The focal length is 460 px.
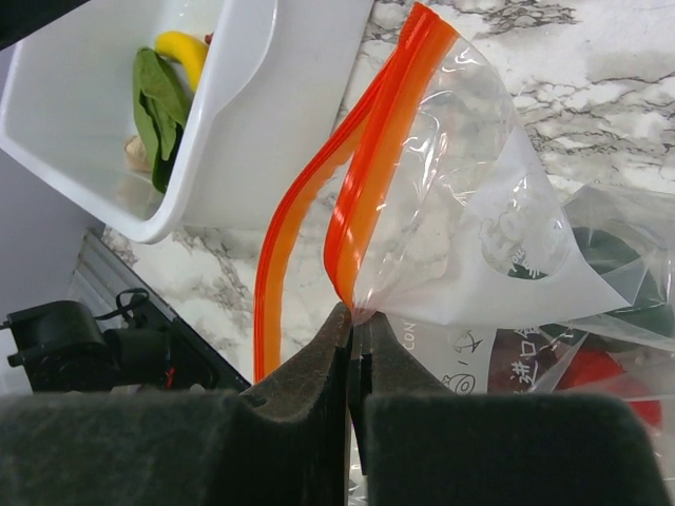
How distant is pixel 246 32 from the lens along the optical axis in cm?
29.9

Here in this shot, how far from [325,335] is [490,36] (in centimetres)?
30.6

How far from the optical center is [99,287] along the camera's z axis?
0.688 meters

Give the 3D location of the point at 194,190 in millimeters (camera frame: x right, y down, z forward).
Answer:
(-96, -43, 321)

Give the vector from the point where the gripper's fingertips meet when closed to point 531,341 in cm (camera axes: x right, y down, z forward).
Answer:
(10.0, 2.9, 9.4)

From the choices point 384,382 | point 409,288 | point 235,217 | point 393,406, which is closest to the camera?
point 393,406

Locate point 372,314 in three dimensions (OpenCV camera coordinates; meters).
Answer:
(0.010, 0.017, 0.126)

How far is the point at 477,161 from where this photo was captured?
0.132m

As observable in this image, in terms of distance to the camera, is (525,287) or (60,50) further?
(60,50)

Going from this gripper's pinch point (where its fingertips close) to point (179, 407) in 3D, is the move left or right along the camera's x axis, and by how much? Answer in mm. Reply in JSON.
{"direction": "left", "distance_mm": 19}

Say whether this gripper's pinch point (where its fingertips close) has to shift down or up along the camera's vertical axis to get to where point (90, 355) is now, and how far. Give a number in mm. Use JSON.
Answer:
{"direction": "down", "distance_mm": 78}

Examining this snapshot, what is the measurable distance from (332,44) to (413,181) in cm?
28.1

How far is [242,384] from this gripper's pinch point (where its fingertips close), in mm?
351

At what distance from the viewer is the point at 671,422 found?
0.233 metres

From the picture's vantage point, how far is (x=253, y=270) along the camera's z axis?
47.2 cm

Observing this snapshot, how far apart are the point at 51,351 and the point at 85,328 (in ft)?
0.124

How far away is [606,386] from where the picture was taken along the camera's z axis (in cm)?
24.1

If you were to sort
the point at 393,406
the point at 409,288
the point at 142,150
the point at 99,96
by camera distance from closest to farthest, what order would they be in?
the point at 393,406 < the point at 409,288 < the point at 142,150 < the point at 99,96

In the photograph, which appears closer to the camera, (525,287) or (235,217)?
(525,287)

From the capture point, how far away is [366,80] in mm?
400

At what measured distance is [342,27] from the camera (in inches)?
14.49

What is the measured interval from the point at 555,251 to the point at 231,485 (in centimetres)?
13.4

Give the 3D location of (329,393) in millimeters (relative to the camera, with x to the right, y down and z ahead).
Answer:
(-1, 24, 79)

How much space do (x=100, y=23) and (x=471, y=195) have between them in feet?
2.057

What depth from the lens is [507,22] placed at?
1.053 ft

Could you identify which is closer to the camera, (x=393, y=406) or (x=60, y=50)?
(x=393, y=406)
